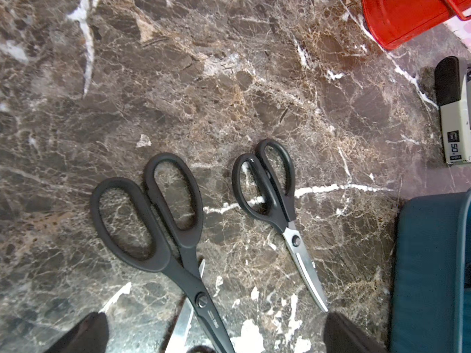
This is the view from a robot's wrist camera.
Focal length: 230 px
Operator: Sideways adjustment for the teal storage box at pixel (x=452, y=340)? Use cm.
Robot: Right: 22.1 cm.
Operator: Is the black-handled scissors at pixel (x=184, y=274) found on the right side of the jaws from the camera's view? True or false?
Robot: False.
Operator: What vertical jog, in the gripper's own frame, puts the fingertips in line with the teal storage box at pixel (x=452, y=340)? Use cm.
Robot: Down: 12.4 cm.
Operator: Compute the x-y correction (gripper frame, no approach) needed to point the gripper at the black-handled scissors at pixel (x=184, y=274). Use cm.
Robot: Left: 2.1 cm; down: 3.3 cm.
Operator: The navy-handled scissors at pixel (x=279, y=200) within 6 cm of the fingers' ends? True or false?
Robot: False.
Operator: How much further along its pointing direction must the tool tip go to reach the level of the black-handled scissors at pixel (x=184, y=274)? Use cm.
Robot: About 5.9 cm.
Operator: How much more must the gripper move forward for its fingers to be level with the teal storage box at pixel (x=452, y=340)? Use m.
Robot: About 0.073 m.
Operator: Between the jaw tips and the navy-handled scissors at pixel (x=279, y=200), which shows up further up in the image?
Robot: The navy-handled scissors at pixel (x=279, y=200).
